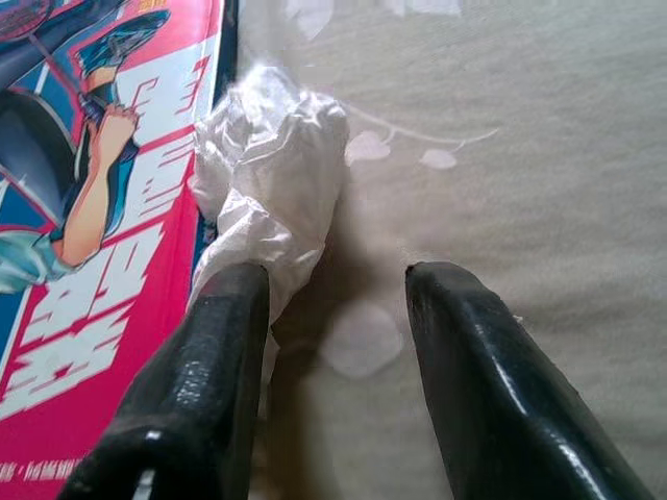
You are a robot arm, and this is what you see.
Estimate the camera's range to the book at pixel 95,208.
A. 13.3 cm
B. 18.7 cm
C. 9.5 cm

A

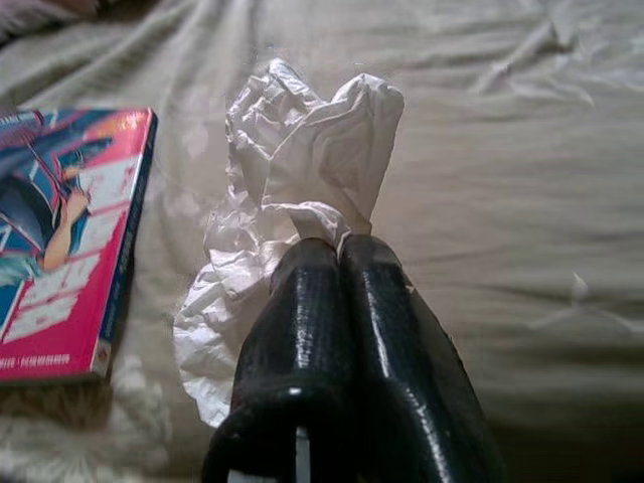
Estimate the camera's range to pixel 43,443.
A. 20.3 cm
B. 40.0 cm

A

